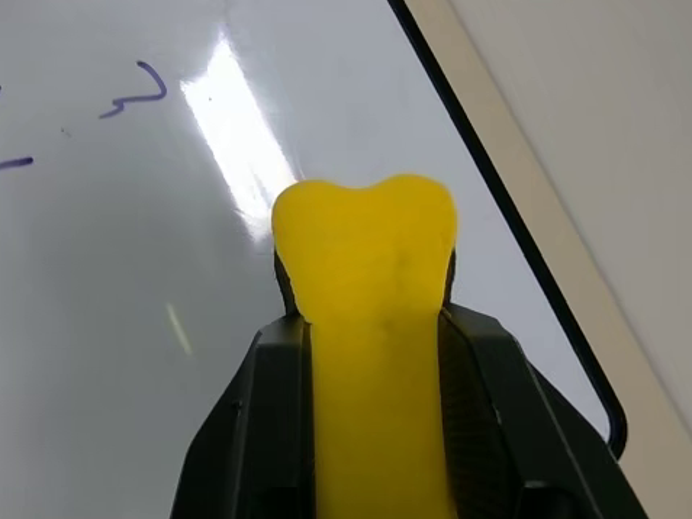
> Estimate how far from the lens the point at (x=466, y=322) is.
87 mm.
> what is distance of the eraser at (x=377, y=353) to the camera
91 mm.
> Say the depth of the point at (x=441, y=512).
82 mm.
